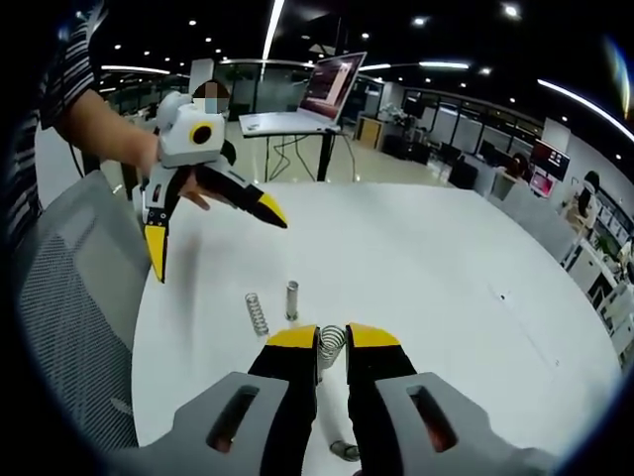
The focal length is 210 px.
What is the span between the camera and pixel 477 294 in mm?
299

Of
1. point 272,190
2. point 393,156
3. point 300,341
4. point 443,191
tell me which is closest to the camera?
point 300,341

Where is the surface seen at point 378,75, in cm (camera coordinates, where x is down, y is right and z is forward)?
(-442.0, 149.7, 445.8)

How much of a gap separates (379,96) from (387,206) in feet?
18.813

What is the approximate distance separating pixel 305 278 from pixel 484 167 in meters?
4.687

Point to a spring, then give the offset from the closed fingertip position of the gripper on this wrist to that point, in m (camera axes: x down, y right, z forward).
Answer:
(332, 341), offset (0.004, 0.001, -0.007)

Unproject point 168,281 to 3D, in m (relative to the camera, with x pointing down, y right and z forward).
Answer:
(0.065, -0.221, 0.233)

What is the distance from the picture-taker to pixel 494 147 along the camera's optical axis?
312.9cm

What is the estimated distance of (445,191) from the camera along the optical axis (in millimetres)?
752

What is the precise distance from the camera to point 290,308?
0.219 meters

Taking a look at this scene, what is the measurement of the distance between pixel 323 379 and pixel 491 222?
0.767 meters

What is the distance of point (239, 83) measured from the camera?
12.603 feet

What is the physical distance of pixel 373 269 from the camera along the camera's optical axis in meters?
0.323

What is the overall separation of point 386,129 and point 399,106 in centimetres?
126.8

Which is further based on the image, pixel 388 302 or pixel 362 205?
pixel 362 205

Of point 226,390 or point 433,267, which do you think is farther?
point 433,267

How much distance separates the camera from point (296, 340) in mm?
87

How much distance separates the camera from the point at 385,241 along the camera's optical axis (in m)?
0.391
